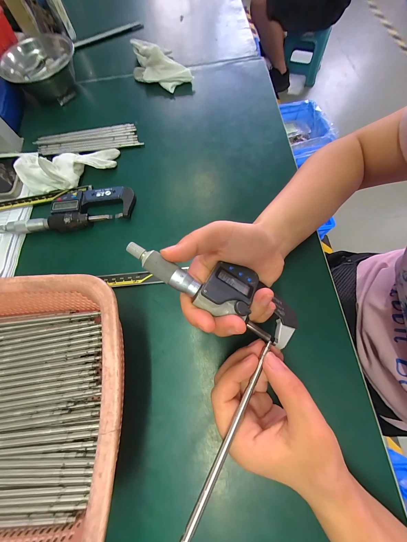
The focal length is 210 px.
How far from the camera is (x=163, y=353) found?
0.760 feet

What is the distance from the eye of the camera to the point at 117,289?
0.256 m

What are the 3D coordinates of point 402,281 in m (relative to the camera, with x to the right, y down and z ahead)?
(0.221, 0.012, 0.230)

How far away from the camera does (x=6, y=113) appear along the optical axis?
1.060ft

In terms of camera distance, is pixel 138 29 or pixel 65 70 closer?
pixel 65 70

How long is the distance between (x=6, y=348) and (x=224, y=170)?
0.347 m

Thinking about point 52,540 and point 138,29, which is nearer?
point 52,540

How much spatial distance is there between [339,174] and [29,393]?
0.402 m

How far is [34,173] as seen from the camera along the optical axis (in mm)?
292

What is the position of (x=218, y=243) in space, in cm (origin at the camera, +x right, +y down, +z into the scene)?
(1.2, -2.4, 17.5)

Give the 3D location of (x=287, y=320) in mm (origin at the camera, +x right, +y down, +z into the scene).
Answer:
(76, 45, 187)

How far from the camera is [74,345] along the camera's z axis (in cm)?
21.9

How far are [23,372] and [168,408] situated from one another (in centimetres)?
15.5

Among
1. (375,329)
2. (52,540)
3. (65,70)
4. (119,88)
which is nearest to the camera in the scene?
(52,540)

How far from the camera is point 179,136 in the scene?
32.8 cm

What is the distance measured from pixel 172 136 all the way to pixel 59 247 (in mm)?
237

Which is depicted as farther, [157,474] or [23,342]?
[23,342]

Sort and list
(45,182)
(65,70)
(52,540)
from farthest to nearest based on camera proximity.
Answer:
(65,70)
(45,182)
(52,540)

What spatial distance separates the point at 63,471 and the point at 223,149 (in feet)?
1.380

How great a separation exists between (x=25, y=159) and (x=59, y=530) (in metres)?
0.422

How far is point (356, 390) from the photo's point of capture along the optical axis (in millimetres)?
216

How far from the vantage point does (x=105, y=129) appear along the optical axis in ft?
1.103

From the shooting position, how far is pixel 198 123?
0.344 m
